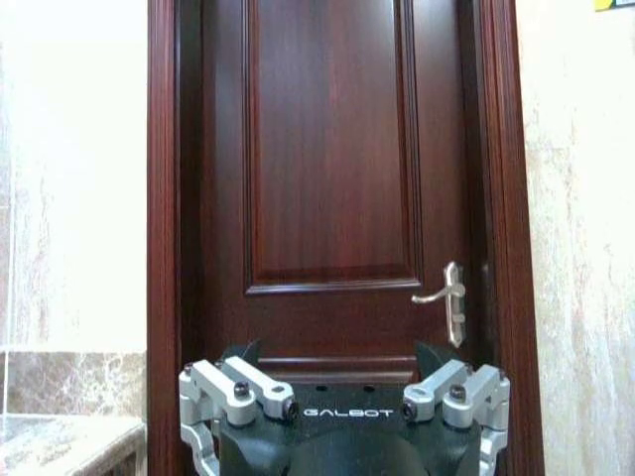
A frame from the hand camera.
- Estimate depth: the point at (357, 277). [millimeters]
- approximately 802mm
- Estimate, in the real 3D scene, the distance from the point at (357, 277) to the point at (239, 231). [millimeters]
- approximately 322mm
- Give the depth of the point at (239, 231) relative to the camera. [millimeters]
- approximately 852mm
